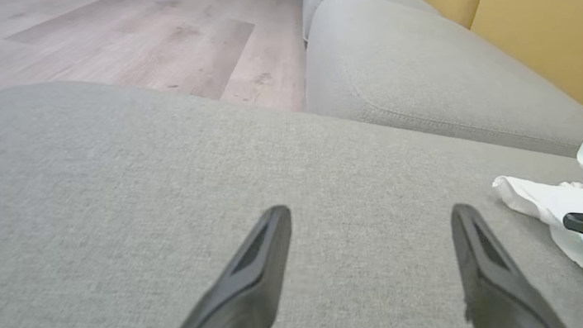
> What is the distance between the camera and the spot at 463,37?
about 1.104 m
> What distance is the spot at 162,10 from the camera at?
about 2.161 m
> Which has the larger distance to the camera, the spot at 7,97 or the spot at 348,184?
the spot at 7,97
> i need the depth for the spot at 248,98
about 1.374 m
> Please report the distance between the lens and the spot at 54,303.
about 0.187 m
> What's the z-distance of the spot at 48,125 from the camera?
about 0.332 m
